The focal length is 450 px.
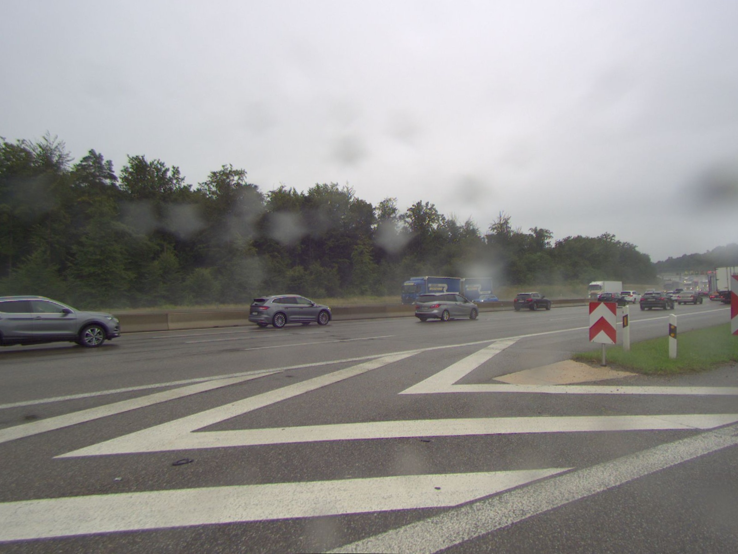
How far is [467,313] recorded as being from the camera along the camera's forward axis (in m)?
27.3

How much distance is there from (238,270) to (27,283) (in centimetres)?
2859

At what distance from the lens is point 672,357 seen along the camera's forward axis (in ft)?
30.1

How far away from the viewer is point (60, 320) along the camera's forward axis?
13321 mm

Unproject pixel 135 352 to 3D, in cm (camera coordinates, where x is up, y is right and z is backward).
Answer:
(-179, -575, -1096)

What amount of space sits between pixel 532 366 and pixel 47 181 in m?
83.9

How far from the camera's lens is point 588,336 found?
29.3ft

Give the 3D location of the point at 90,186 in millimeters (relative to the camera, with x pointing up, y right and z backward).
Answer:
(15099, -48521, -77158)

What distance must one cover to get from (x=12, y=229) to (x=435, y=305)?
76934 millimetres

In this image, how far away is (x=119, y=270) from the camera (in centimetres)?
6073

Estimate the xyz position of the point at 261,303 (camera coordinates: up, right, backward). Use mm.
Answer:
(-1229, -5273, -21939)

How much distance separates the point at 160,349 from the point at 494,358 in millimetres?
8377

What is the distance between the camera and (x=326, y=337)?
14.4m

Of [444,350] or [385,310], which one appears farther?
[385,310]

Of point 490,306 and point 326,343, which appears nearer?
point 326,343

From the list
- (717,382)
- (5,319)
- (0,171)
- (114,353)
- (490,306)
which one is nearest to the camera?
(717,382)

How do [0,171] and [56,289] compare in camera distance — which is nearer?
[56,289]

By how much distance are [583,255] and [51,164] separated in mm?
85721

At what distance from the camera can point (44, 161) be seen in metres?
69.8

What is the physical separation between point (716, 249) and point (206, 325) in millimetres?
21034

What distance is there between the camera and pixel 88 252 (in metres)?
58.2

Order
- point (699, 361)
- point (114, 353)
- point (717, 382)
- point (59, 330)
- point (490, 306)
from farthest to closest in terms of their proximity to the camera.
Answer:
1. point (490, 306)
2. point (59, 330)
3. point (114, 353)
4. point (699, 361)
5. point (717, 382)

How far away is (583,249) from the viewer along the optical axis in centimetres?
901
